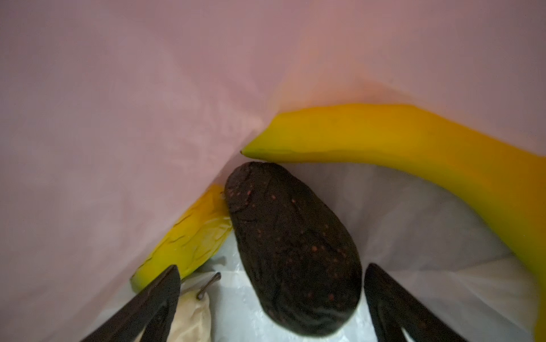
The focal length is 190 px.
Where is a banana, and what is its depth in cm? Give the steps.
Location: (192, 241)
Endpoints: (169, 231), (204, 261)
Apparent size = √((204 − 169)² + (261 − 231)²) = 46 px
True size ≈ 3.3 cm
Distance from the camera = focal length × true size / apparent size = 190 × 3.3 / 46 = 13.6 cm
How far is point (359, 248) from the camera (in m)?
0.12
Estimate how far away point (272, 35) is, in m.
0.15
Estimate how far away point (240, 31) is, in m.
0.16
